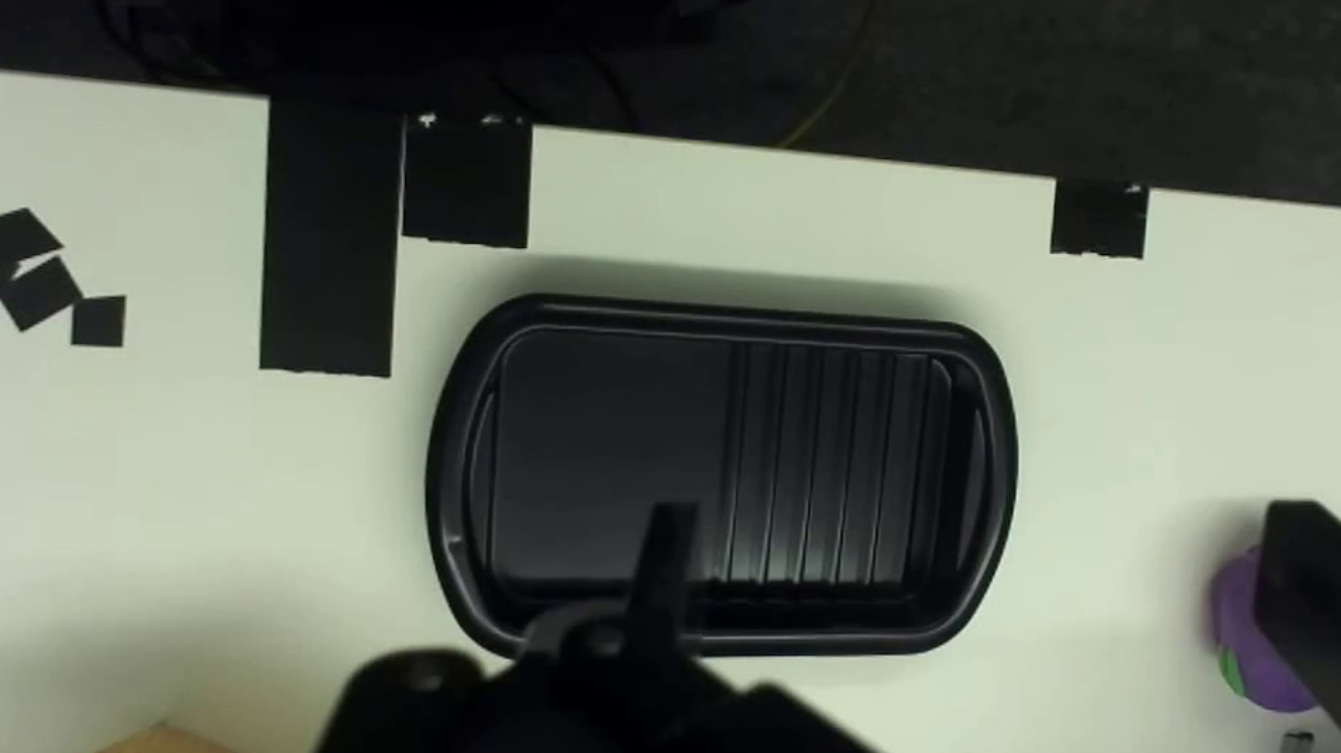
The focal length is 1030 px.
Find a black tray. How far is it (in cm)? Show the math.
Position in the image: (810, 423)
Opposite edges: (427, 475), (1015, 475)
Size in the image = 1015 - 427 = 588 px
Real size ≈ 25.6 cm
Depth = focal length · real size / size in the image = 1030 · 25.6 / 588 = 44.8 cm
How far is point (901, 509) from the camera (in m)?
0.490
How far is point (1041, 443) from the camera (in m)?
0.508
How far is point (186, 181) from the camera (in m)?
0.396
